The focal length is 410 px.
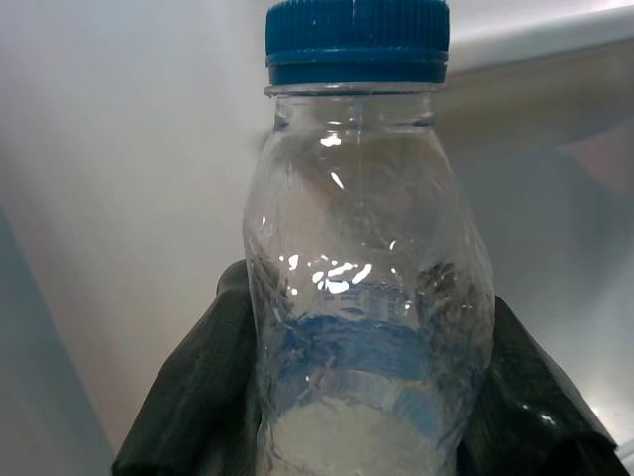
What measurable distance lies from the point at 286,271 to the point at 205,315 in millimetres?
17

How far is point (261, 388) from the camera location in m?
0.068

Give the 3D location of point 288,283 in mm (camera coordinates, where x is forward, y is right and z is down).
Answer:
(69, -5, 8)

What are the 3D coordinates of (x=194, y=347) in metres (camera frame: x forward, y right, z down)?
(0.065, -0.020, 0.018)

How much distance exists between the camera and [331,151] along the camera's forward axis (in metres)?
0.070

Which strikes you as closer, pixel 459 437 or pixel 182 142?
pixel 459 437

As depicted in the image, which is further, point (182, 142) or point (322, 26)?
point (182, 142)

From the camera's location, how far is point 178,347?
6.7 centimetres

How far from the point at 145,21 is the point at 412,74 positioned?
0.285ft

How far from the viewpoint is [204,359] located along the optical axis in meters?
0.063

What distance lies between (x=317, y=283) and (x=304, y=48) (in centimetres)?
3.7

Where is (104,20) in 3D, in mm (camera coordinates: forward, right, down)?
(109, -59, -59)

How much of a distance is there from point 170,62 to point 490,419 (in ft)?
0.384

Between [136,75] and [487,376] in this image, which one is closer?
[487,376]

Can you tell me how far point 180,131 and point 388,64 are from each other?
0.080 metres

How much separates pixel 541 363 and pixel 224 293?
0.179ft

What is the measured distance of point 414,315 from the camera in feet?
0.211

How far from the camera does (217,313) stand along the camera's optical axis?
0.233ft

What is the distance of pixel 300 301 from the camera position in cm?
6.7

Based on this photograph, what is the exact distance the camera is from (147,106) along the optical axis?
0.118m

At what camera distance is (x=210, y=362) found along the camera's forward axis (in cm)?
6.2
